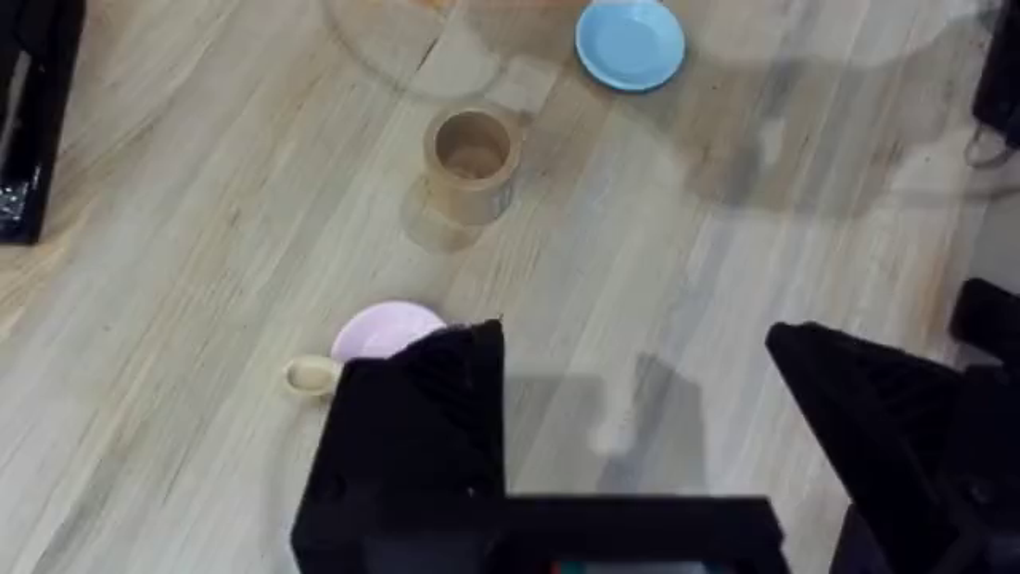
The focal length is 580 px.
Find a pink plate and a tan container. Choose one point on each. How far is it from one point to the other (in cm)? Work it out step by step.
Pink plate: at (391, 324), depth: about 36.2 cm
Tan container: at (472, 134), depth: about 36.0 cm
Difference in the image plane: about 12.8 cm
Depth difference = 36.2 - 36.0 = 0.2 cm
Straight-line distance = sqrt(difference in the image plane^2 + depth difference^2) = sqrt(12.8^2 + 0.2^2) = 12.8 cm
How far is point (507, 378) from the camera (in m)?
0.366
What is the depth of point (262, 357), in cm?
36.0
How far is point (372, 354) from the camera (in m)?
0.359
